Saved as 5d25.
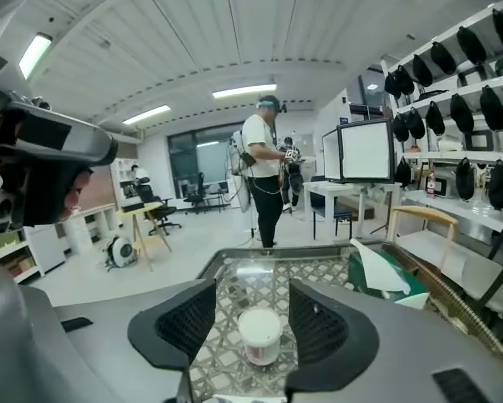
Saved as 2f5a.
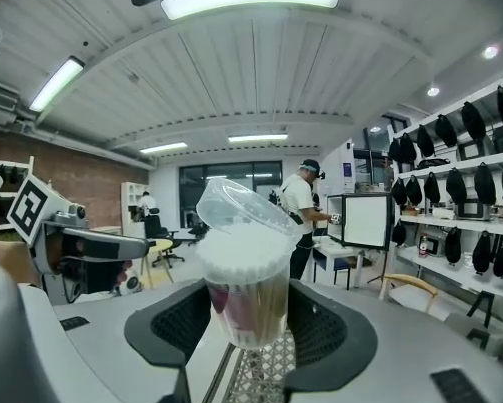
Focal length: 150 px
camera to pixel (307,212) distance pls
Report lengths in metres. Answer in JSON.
{"estimate_m": 1.35}

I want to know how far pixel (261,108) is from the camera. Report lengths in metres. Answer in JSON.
{"estimate_m": 2.45}

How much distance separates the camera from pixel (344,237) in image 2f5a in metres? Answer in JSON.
{"estimate_m": 1.16}

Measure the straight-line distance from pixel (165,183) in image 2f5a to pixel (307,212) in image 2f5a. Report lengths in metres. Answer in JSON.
{"estimate_m": 4.79}

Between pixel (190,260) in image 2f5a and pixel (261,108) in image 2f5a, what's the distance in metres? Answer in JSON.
{"estimate_m": 3.27}

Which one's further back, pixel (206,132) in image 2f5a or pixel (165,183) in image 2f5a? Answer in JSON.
{"estimate": "pixel (165,183) in image 2f5a"}

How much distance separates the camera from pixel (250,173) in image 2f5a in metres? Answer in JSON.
{"estimate_m": 4.70}

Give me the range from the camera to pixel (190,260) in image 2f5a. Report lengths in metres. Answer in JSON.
{"estimate_m": 2.90}

